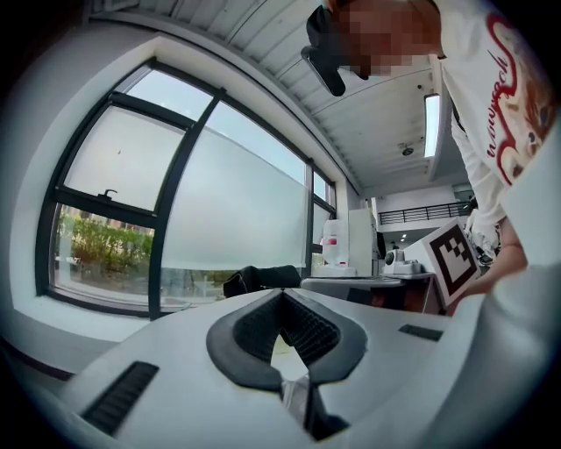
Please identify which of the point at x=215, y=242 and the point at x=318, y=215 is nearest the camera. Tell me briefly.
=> The closer one is the point at x=215, y=242.
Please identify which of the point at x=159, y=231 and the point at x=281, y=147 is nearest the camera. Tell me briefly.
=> The closer one is the point at x=159, y=231.
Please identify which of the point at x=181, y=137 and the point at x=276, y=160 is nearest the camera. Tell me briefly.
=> The closer one is the point at x=181, y=137.
